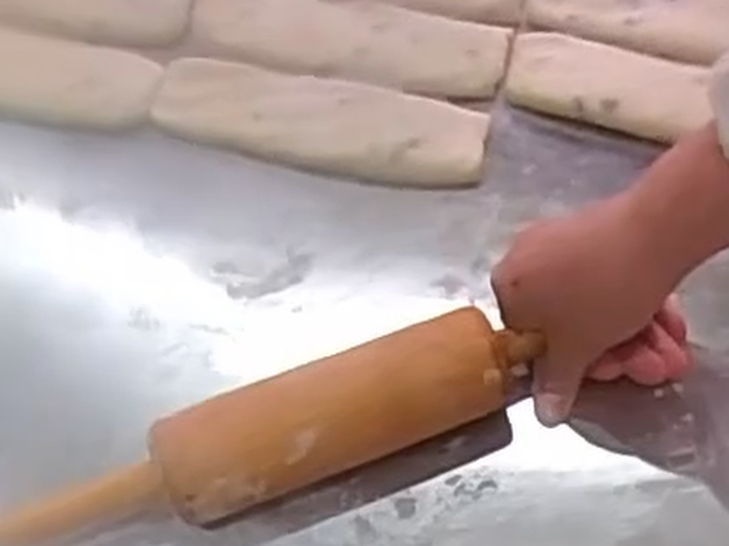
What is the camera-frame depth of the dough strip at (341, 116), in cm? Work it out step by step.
Opposite edges: (156, 89), (483, 158)
Actual size across the view ≈ 18.6 cm
Apparent size = √((483 - 156)² + (158 - 89)²) = 334 px
Focal length ≈ 1140 px
Distance = focal length × actual size / apparent size = 1140 × 18.6 / 334 = 63.5 cm
